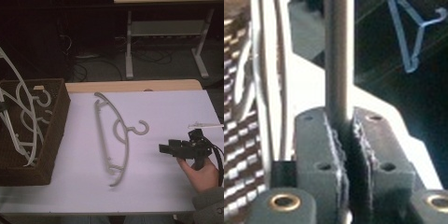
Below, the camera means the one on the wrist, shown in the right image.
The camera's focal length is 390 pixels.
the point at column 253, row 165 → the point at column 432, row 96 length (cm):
152.8
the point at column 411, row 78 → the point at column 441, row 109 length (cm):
20.7
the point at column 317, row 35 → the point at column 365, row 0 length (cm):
68.5
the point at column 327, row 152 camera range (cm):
8.7
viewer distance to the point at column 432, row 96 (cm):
173.6
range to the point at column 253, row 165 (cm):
28.7
